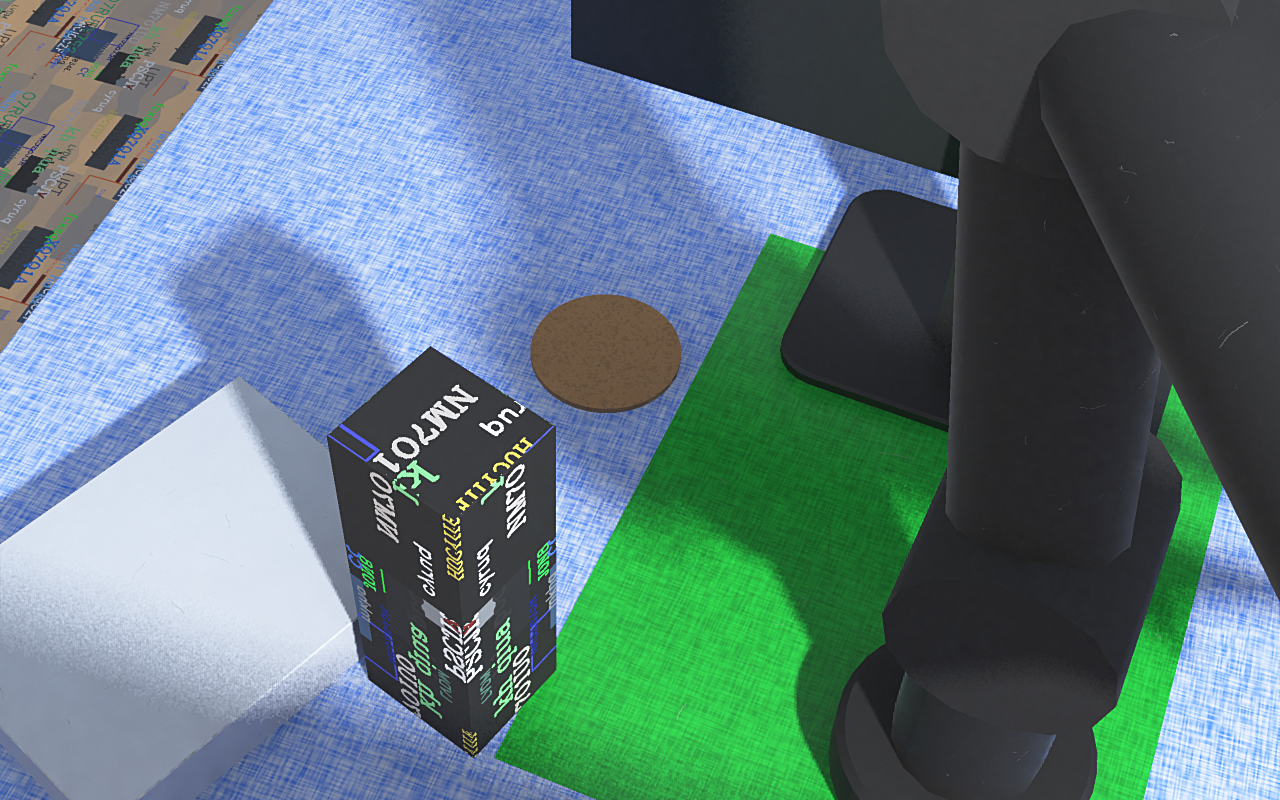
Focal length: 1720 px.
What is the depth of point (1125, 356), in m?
0.570
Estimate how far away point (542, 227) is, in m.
1.075
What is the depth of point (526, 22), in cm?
120.1
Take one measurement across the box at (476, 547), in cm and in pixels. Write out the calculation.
Actual span ≈ 9.6 cm
Opposite edges: (350, 569), (555, 534)
Span in the image = √((555 - 350)² + (569 - 534)²) = 208 px
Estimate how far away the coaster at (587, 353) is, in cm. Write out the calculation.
Actual span ≈ 8.7 cm
Opposite edges: (531, 353), (680, 353)
Span in the image = 680 - 531 = 149 px
Distance = focal length × actual span / span in the image = 1720 × 8.7 / 149 = 100.4 cm
